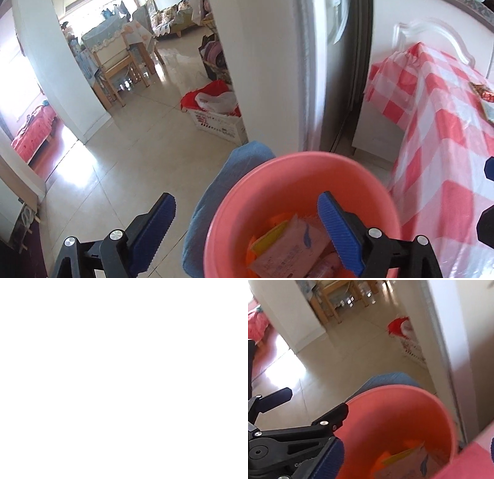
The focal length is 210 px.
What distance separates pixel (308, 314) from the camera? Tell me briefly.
In this image, the depth of pixel (308, 314) is roughly 6.8 ft.
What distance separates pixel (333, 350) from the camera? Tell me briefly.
In this image, the depth of pixel (333, 350) is roughly 5.8 ft.
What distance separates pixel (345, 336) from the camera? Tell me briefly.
In this image, the depth of pixel (345, 336) is roughly 6.1 ft.
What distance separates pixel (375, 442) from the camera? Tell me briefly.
In this image, the depth of pixel (375, 442) is roughly 1.3 ft.
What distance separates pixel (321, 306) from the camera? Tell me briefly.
In this image, the depth of pixel (321, 306) is roughly 7.3 ft.
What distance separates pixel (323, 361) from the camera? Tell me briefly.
In this image, the depth of pixel (323, 361) is roughly 5.6 ft.
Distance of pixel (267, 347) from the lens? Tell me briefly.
In this image, the depth of pixel (267, 347) is roughly 10.0 ft.
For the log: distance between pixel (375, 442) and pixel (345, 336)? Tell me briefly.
Pixel (375, 442) and pixel (345, 336) sit about 5.1 ft from each other.
